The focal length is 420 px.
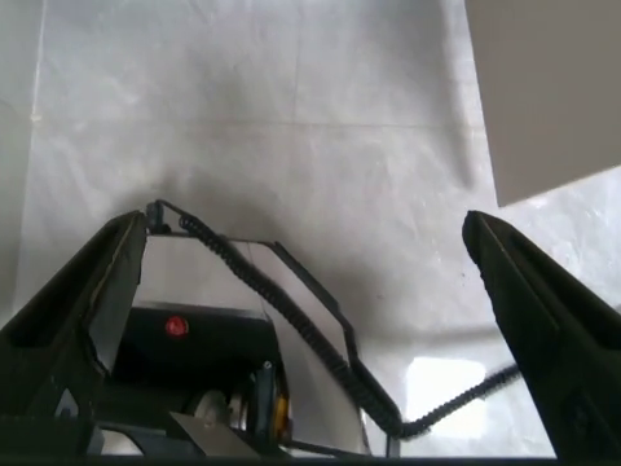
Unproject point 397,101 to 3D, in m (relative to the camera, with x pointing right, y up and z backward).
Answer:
(0.155, 0.236, -0.778)

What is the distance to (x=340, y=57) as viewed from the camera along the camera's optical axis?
0.795 meters

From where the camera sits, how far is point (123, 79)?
82.3 cm

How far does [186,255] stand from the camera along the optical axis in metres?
0.553

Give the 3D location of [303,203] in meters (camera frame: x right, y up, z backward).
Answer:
(-0.014, 0.053, -0.779)

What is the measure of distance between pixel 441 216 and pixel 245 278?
38.9 cm

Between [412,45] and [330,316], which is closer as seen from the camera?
[330,316]

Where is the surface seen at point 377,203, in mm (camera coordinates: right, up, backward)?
(116, 52, -767)

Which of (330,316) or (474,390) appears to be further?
(474,390)

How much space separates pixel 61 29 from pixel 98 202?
0.372 metres

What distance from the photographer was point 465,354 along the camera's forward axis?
73.9 centimetres

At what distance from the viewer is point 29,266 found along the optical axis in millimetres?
839

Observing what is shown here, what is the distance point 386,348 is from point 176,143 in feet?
1.786

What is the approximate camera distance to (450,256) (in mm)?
748

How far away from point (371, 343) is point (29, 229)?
0.721 m

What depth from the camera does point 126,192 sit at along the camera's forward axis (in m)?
0.813

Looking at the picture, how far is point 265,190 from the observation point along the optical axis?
2.585 feet

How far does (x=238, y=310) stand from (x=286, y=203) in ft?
0.934

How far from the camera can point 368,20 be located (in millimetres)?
796

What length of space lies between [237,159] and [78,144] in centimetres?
33.5
